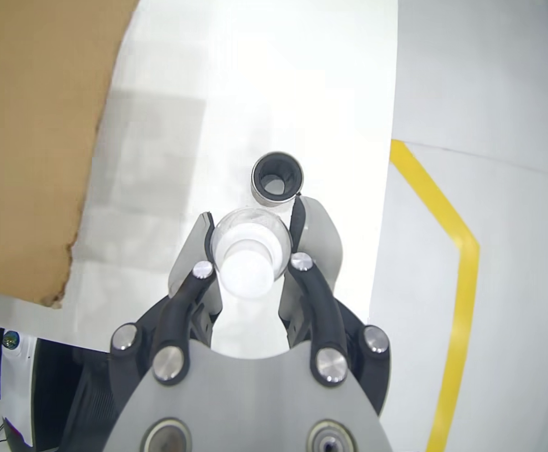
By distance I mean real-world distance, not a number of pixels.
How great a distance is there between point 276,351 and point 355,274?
0.143m

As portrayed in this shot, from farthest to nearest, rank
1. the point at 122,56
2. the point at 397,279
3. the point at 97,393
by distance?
1. the point at 397,279
2. the point at 97,393
3. the point at 122,56

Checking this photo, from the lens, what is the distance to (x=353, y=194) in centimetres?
28.8

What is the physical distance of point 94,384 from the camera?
0.555m

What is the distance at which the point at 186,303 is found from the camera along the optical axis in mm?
76

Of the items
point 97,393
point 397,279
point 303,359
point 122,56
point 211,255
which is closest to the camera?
point 303,359

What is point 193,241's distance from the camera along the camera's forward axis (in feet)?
0.345

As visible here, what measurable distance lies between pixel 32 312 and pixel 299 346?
0.391 metres

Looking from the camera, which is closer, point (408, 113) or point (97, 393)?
point (97, 393)

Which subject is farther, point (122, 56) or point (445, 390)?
point (445, 390)

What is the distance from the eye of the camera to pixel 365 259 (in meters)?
0.292

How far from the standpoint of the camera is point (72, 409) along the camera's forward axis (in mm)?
512

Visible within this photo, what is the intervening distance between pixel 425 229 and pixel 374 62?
0.783m

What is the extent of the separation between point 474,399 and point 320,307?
139.5cm

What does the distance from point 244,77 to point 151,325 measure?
30.5 cm

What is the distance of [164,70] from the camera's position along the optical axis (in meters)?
0.261

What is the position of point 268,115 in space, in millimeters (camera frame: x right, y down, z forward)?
(-9, -146, 275)

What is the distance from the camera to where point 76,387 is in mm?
538

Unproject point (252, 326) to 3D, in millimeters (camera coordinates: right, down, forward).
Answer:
(-30, 129, 284)

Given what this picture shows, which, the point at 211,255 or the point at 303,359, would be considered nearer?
the point at 303,359

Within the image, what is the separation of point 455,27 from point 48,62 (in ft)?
5.083

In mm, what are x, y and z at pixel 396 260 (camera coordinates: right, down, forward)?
(469, 131, 864)

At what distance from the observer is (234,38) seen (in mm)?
268
